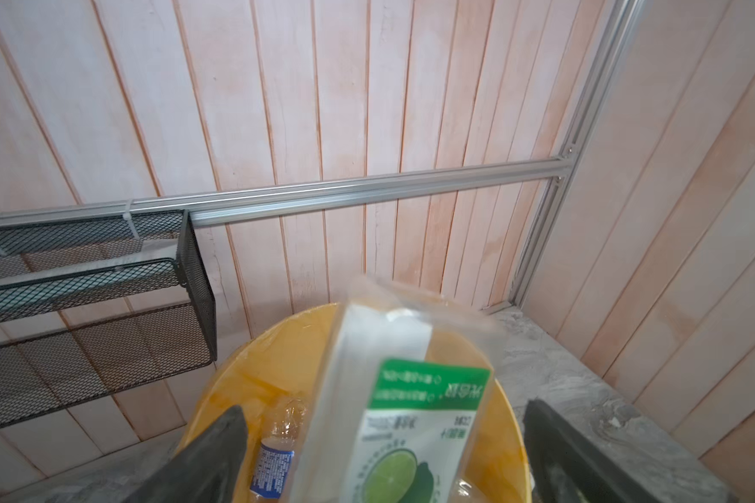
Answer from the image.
**Question:** How far forward, along the gripper's axis, is the bin near [272, 366] from the tips of the jaws?
**Answer:** 17.0 cm

**Question:** side-to-side offset of the bin near [272, 366] from fingertips
**Answer:** left by 12.0 cm

